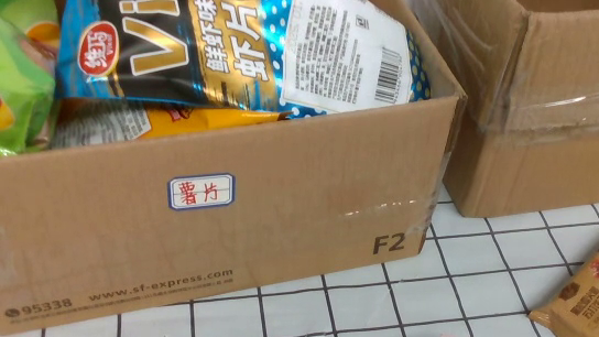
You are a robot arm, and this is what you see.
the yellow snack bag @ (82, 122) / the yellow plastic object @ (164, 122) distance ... 5.1 centimetres
